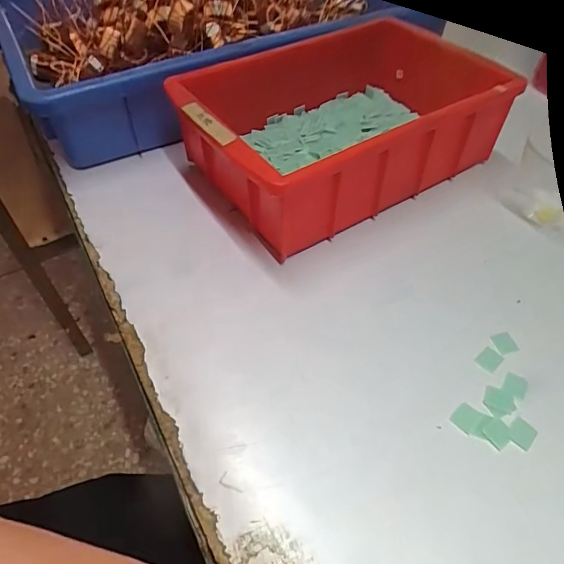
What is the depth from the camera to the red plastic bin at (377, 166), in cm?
30.2
